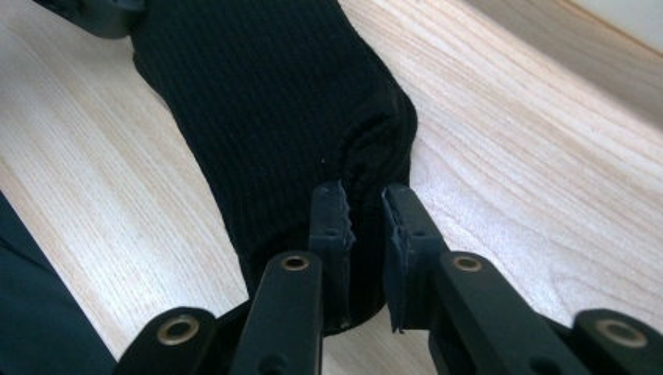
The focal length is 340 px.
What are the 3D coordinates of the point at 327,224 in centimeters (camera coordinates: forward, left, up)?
(8.0, 0.1, -0.9)

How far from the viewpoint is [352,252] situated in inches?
3.72

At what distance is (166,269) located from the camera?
13.6 cm

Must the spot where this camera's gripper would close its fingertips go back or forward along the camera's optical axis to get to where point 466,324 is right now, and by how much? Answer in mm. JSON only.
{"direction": "back", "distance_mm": 56}

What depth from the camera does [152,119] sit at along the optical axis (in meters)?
0.154

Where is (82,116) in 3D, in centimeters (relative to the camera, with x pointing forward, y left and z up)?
(16.1, 11.9, 3.4)

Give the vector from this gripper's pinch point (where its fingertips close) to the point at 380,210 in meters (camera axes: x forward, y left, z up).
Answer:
(-0.016, -0.005, 0.000)

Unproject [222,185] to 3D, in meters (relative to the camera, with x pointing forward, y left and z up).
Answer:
(0.116, 0.037, 0.001)

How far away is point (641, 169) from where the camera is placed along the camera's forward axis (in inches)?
4.59

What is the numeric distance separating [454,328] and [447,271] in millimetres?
11

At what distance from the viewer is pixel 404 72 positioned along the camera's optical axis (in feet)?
0.457

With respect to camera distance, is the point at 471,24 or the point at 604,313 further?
the point at 471,24

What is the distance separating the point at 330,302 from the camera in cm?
7.5

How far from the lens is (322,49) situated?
4.62 inches

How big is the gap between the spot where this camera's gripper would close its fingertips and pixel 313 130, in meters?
0.029

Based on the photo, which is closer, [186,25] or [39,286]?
[186,25]

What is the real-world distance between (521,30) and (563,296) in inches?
4.01

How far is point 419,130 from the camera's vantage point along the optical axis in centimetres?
13.1

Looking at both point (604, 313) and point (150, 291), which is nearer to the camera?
point (604, 313)

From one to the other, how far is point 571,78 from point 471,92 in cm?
3.7

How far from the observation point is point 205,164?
0.121 metres

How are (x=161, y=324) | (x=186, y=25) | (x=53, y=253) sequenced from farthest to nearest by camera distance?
(x=53, y=253) → (x=186, y=25) → (x=161, y=324)

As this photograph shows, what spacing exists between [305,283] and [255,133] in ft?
0.228

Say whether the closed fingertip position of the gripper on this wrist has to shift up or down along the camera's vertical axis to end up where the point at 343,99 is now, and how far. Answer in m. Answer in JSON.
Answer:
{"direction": "up", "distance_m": 0.036}

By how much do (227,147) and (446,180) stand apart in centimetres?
8.1

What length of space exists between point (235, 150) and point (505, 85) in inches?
4.16

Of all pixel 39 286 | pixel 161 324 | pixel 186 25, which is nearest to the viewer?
pixel 161 324
